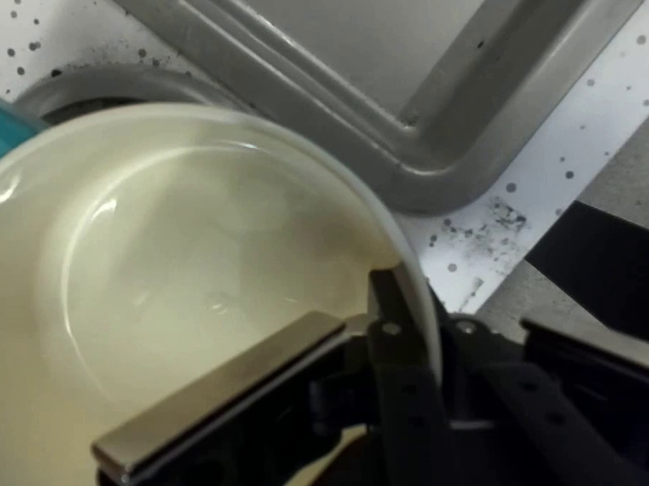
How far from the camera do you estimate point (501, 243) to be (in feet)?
0.620

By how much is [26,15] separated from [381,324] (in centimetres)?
16.1

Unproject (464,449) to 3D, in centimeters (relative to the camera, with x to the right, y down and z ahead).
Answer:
(2.4, 3.5, 9.0)

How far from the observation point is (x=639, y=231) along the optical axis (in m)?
0.432

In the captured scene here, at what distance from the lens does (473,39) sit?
200 mm

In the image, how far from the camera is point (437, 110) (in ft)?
0.649

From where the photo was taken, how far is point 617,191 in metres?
0.775

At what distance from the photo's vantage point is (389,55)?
200mm

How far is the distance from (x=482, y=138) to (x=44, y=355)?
16.2 cm

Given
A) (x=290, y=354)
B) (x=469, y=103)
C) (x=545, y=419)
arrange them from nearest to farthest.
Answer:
(x=545, y=419) < (x=290, y=354) < (x=469, y=103)

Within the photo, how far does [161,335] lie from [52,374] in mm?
36

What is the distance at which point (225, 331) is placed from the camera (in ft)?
0.600

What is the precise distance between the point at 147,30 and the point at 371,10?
82mm

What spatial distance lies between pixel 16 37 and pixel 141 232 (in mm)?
83

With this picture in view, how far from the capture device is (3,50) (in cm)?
18.3

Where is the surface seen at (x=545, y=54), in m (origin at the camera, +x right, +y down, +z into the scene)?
(0.072, -0.061, 0.174)

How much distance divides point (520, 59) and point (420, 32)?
1.60 inches

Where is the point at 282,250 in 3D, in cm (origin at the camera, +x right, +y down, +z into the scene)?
(-1.4, 0.3, 17.5)

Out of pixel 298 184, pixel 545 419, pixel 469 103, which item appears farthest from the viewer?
pixel 469 103

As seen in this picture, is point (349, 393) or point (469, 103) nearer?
point (349, 393)

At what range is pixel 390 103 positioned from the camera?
196mm

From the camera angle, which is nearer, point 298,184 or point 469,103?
point 298,184
